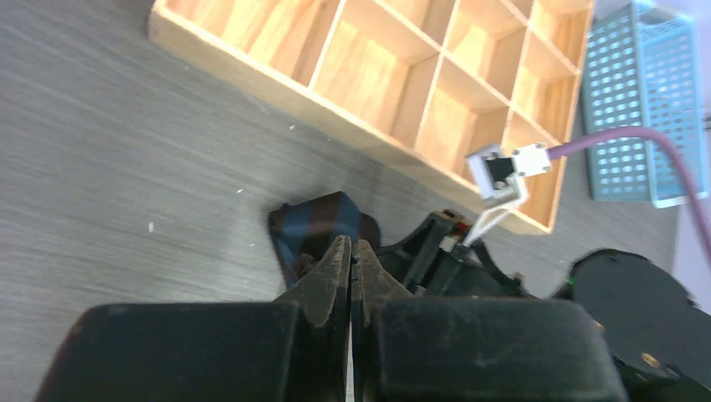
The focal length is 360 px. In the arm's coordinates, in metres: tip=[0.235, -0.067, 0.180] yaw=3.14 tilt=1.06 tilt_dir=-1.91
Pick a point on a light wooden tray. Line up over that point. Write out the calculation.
Light wooden tray: pixel (425, 79)
Going straight down, the gripper lands at: (245, 241)
Error right in the image: about 0.159 m
Error up in the image: about 0.157 m
Image right, in the arm's axes = (cos(yaw), sin(yaw)) = (cos(3.14), sin(3.14)) = (-1.000, 0.002)
Image up, in the arm's axes = (-sin(yaw), cos(yaw)) = (-0.002, -1.000)
Move = error right * image right + error up * image up = 0.159 * (-1.000, 0.002) + 0.157 * (-0.002, -1.000) = (-0.159, -0.157) m
Target = tip + move = (0.235, -0.067) + (-0.159, -0.157) = (0.076, -0.224) m
Length of the move = sqrt((-0.159)^2 + (-0.157)^2) = 0.223 m
Lined up before moving (within 0.02 m)? 0.223 >= 0.02, so no
